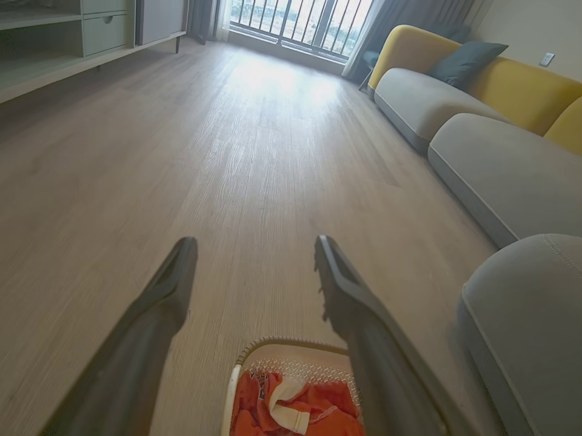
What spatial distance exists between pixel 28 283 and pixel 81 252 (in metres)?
0.120

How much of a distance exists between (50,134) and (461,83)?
2667 millimetres

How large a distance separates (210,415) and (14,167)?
2.924ft

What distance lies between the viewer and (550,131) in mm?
1658

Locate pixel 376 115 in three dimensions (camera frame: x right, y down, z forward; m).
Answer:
(0.685, -0.832, 2.435)

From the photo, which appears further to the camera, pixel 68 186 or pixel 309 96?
pixel 309 96

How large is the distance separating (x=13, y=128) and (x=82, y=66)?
0.361 metres

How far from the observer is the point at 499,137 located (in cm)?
134.9

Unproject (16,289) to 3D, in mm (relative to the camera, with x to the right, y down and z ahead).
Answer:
(-551, 146, 538)

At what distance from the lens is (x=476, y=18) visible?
304.0 cm

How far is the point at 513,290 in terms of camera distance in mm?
627

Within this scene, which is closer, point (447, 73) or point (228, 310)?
point (228, 310)

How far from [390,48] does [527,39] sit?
102.9cm

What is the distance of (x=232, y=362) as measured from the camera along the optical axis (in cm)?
57.2

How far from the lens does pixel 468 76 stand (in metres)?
2.315

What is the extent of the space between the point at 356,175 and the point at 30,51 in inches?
56.88

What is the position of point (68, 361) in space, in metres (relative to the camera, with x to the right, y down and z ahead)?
(-0.386, 0.252, 0.479)

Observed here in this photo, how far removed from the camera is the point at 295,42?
3.541 meters

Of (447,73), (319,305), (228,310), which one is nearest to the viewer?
(228,310)

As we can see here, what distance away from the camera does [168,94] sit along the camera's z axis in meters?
1.568

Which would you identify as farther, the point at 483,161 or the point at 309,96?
the point at 309,96

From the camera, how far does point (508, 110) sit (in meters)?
1.947

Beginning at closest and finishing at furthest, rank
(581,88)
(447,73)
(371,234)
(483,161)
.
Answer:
1. (371,234)
2. (483,161)
3. (581,88)
4. (447,73)
